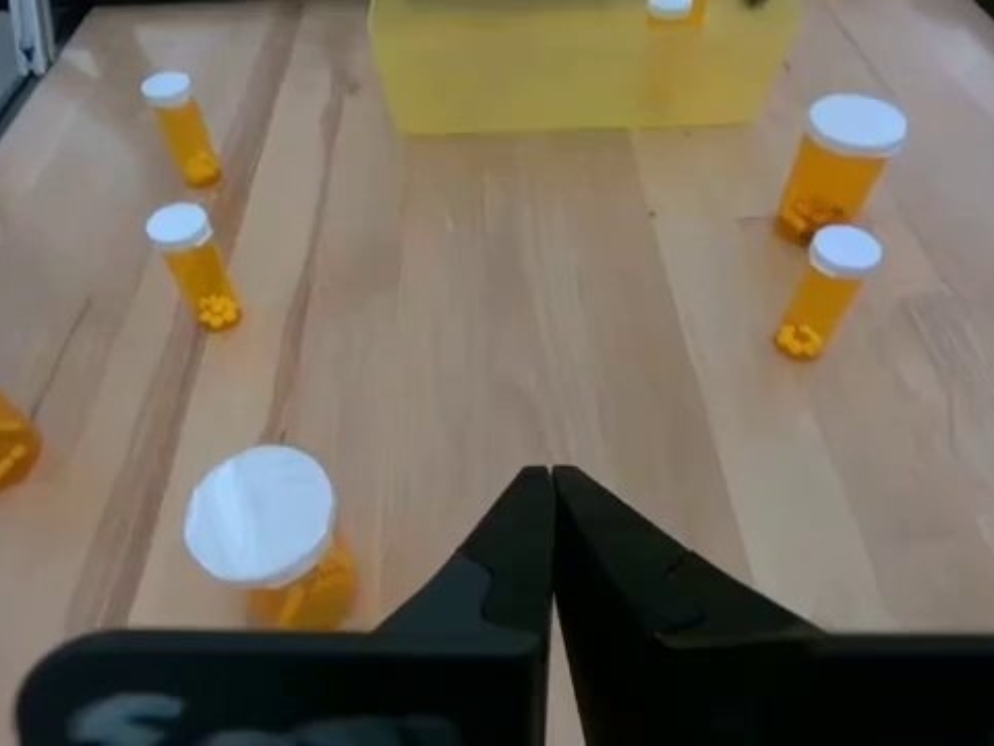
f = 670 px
Which gripper side, left or right, should face the small amber medicine bottle at (168, 90) for a sideways push, as the camera sees it?
left
To close up the packing gap between the gripper and the small amber medicine bottle at (168, 90), which direction should the small amber medicine bottle at (168, 90) be pushed, as seen from the camera, right or left?
right
